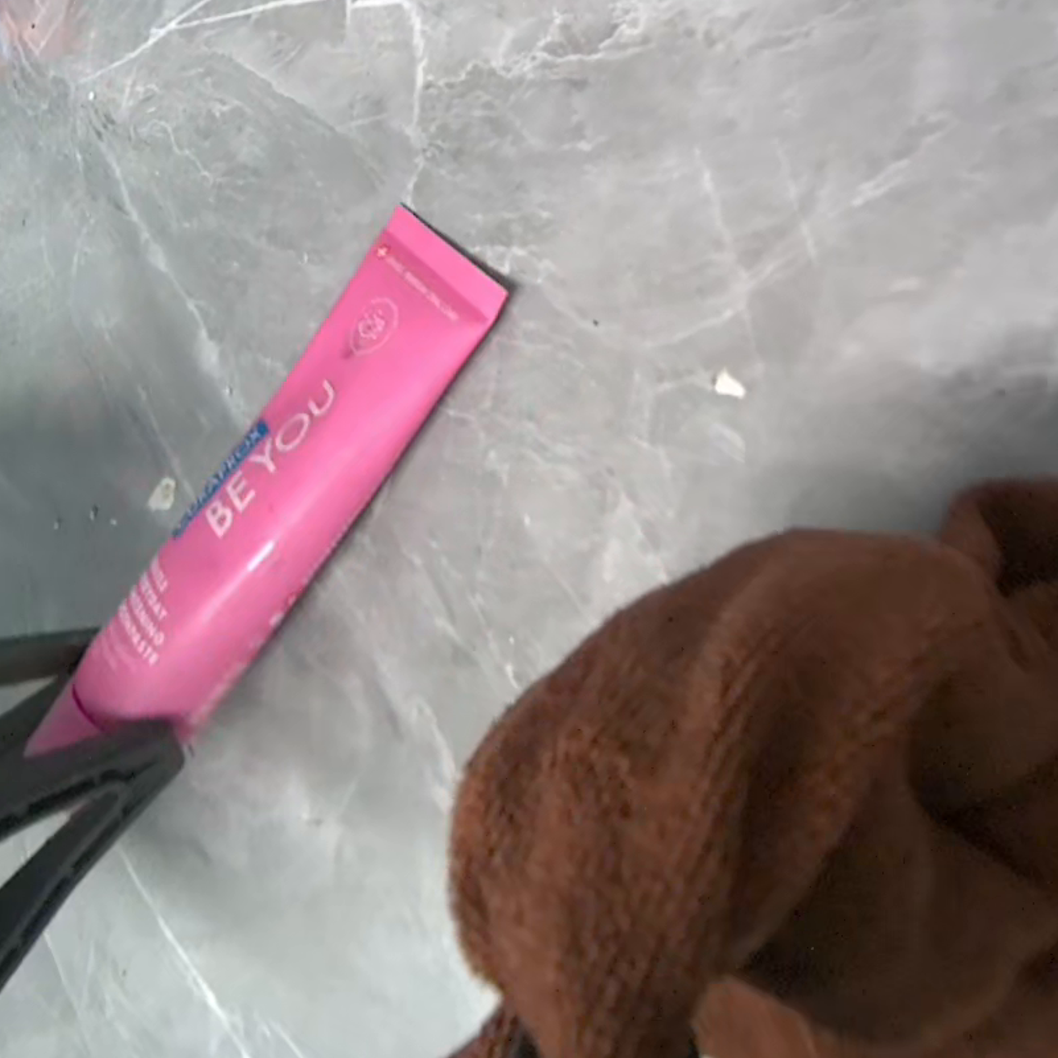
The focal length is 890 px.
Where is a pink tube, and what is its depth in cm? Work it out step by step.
Position in the image: (263, 527)
Edges: (126, 721), (456, 251)
Size in pixels = √((456 − 126)² + (721 − 251)²) = 574 px
Actual size ≈ 13.0 cm
Depth = focal length × actual size ÷ size in pixels = 890 × 13.0 ÷ 574 = 20.2 cm
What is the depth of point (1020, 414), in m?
0.14
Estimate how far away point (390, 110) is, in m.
0.22
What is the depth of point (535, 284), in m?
0.19
